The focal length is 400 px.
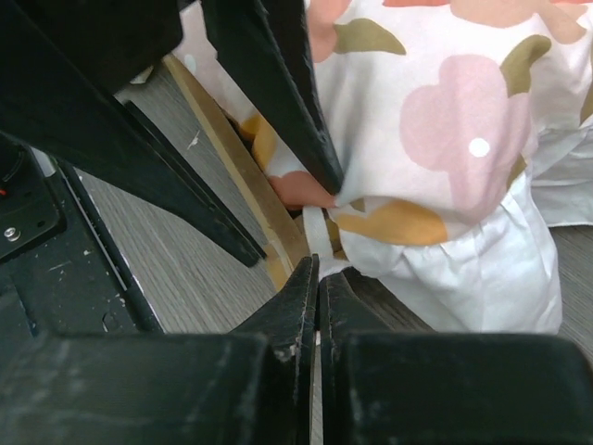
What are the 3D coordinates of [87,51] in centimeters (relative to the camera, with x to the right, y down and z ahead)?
(-5.6, -4.6, 11.3)

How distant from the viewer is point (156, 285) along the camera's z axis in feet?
0.975

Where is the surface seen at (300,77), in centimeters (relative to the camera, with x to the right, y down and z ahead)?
(0.1, -4.4, 12.1)

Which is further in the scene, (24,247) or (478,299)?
(24,247)

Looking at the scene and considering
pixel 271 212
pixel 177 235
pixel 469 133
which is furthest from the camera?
pixel 177 235

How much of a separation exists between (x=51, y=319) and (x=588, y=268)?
36.9 cm

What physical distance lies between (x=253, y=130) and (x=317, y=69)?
0.175ft

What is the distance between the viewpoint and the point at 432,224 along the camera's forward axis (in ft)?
0.466

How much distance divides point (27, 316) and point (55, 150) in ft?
0.866

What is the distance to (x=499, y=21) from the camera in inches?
5.56

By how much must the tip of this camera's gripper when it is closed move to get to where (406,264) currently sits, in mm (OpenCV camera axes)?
(34, -1, 4)

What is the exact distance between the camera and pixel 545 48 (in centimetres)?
14.1

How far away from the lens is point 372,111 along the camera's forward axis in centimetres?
14.0

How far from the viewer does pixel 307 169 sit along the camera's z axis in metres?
0.152

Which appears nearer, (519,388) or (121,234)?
(519,388)

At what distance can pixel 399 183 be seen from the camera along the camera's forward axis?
13.6 centimetres

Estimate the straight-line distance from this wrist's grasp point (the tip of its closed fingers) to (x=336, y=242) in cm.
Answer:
2.6

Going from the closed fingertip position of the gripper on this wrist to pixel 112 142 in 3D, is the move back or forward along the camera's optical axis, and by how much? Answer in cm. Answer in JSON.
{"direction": "back", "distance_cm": 5.2}

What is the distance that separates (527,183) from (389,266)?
65 mm

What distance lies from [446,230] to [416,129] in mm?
38

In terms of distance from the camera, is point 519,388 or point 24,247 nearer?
point 519,388

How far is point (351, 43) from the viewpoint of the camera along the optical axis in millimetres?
148

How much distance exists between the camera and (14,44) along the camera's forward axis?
0.238 ft

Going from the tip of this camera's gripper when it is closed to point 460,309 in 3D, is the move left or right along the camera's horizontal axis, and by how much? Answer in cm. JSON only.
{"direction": "right", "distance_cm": 5.9}

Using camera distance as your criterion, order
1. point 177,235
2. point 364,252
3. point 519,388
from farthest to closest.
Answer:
point 177,235, point 364,252, point 519,388

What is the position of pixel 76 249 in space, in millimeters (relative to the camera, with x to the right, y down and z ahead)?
(-172, 21, 326)

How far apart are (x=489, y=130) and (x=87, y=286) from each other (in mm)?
290
